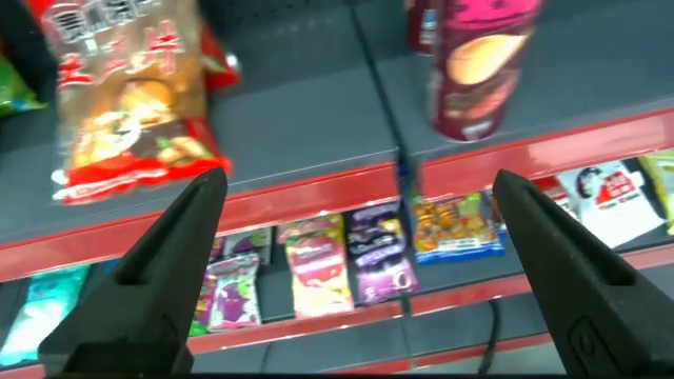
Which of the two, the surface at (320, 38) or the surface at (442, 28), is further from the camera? the surface at (320, 38)
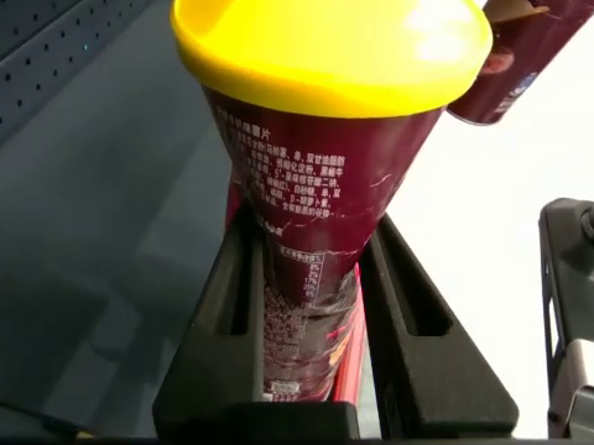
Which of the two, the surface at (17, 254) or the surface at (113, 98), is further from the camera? the surface at (113, 98)
